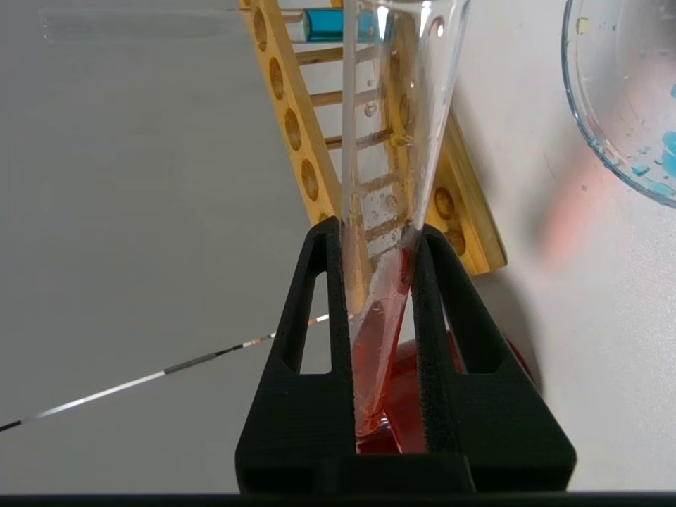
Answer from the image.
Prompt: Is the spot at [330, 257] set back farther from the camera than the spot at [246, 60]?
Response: no

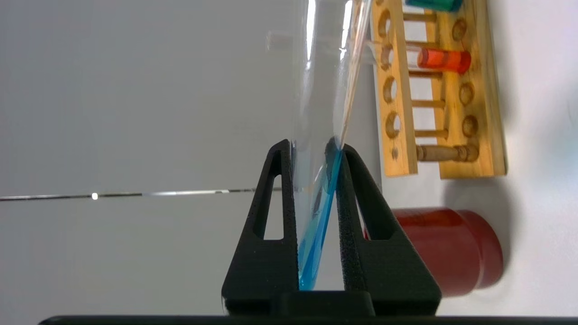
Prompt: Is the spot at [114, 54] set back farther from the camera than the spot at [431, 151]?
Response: yes

